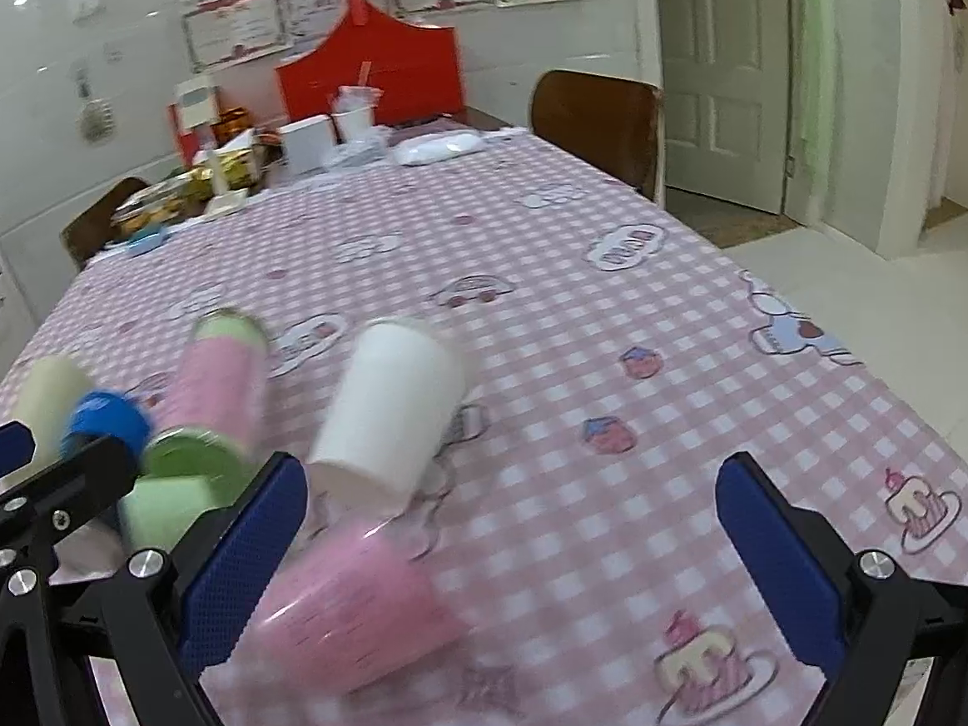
If the camera were focused on the white paper cup at (x=407, y=377), would switching to the pink cup at (x=355, y=610) mean focusing nearer?
=> yes
If this scene were split into depth-ordered layers for compositing, would the layer for the white paper cup at (x=407, y=377) sit below the layer for the pink cup at (x=355, y=610)?
=> yes
Trimming the picture strip by strip from its bottom, does the white paper cup at (x=407, y=377) survive longer than the pink cup at (x=355, y=610)?
=> yes
